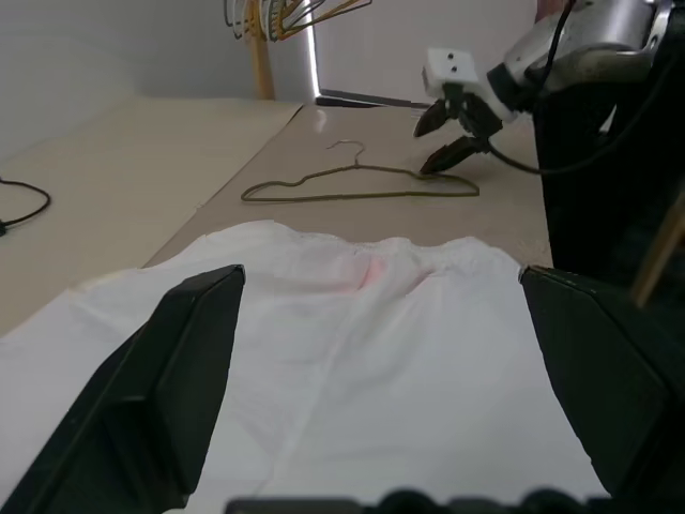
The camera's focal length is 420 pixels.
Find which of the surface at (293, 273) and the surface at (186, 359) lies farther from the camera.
Looks like the surface at (293, 273).
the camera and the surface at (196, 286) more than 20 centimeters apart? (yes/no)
No
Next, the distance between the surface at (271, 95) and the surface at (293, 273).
Roughly 54.9 centimeters.
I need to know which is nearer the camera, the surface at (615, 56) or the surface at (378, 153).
The surface at (615, 56) is in front.
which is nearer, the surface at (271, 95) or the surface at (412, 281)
The surface at (412, 281) sits closer.
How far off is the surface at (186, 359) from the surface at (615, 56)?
roughly 45.1 centimeters
